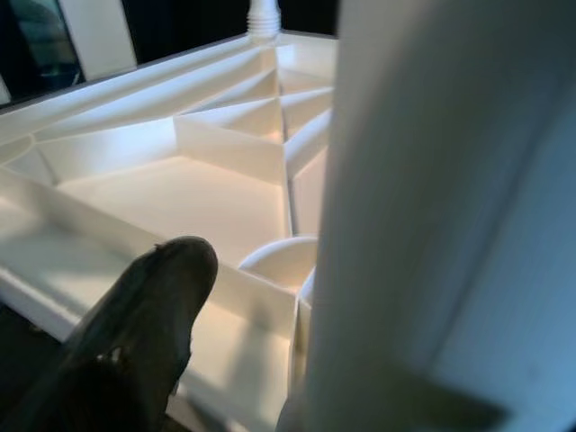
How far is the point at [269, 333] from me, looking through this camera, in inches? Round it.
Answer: Roughly 5 in.
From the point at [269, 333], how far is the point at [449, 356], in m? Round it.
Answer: Estimated: 0.08 m.
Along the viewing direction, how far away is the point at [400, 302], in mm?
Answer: Depth: 63 mm.
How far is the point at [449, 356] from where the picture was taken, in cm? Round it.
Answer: 6 cm.
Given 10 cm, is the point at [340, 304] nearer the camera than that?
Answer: yes
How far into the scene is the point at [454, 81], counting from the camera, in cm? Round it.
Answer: It's about 6 cm away.
